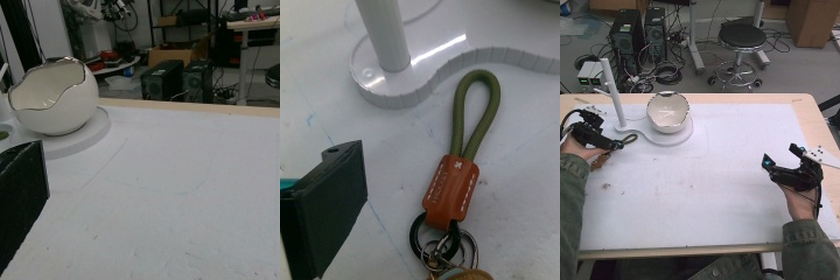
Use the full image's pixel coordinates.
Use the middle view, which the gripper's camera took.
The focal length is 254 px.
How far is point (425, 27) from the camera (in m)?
0.175
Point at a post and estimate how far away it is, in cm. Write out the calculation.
Pixel: (384, 35)
Edges: (370, 38), (403, 26)
Size in the image = √((403 − 370)² + (38 − 26)²) = 35 px
Actual size ≈ 1.9 cm
Distance from the camera = focal length × actual size ÷ size in the image = 254 × 1.9 ÷ 35 = 13.8 cm
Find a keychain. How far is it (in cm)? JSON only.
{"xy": [450, 188], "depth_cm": 13.7}
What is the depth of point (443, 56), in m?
0.167
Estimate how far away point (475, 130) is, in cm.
16.0
